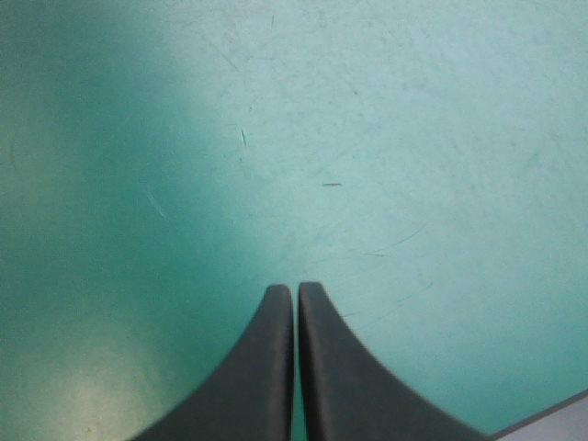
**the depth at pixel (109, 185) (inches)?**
Approximately 8.5 inches.

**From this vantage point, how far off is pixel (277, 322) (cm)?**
Approximately 9.4 centimeters.

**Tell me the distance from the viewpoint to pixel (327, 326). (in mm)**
Approximately 92 millimeters.

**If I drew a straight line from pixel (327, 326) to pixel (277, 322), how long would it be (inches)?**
Approximately 0.4 inches.

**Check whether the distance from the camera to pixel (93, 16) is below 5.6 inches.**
No.

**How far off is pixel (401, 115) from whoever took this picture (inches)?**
Approximately 8.9 inches.

